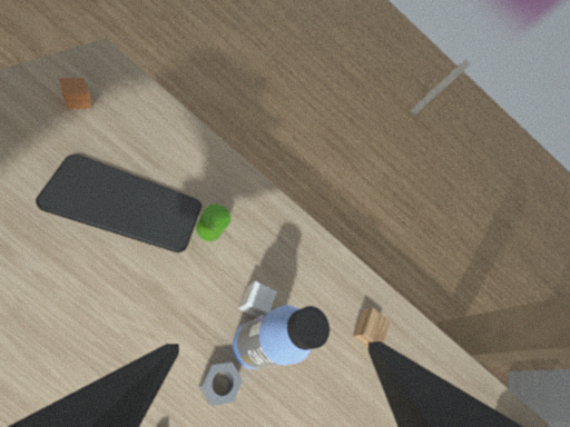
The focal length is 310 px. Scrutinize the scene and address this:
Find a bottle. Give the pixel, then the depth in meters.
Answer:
(281, 337), 0.234 meters

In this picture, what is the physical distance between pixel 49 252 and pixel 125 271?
0.064 meters

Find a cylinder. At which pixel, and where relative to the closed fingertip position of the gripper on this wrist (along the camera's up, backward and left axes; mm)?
(213, 222), offset (59, -163, 69)

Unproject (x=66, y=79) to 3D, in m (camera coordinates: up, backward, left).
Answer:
(0.146, -0.333, 0.238)

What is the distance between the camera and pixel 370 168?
2031mm

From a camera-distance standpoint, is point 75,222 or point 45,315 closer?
point 45,315

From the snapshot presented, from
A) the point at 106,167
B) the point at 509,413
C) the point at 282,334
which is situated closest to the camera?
the point at 282,334

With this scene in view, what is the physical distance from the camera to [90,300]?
0.894 ft

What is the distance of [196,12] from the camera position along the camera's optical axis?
193.9 cm

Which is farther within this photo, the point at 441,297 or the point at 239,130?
the point at 441,297

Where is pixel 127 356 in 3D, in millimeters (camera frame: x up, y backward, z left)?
(-125, -266, 137)

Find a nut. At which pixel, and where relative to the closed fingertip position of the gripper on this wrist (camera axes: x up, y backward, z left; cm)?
(231, 388), offset (-9.1, -12.1, 4.3)

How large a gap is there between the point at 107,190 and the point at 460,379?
509mm

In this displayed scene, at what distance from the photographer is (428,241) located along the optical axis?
77.10 inches

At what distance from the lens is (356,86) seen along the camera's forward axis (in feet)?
8.032

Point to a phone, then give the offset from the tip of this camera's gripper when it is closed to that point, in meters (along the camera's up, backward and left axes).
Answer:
(119, 204), offset (0.079, -0.155, 0.164)

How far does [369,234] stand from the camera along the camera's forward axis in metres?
1.744

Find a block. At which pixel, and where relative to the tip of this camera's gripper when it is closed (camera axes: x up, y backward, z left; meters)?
[257, 299], offset (-0.019, -0.156, 0.022)

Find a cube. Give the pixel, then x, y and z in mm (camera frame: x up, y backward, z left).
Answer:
(75, 92), at (131, -331, 227)

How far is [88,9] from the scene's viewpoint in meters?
1.552

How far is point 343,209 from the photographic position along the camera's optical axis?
1739mm

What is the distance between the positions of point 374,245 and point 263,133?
887mm

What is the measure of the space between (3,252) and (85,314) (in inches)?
3.34
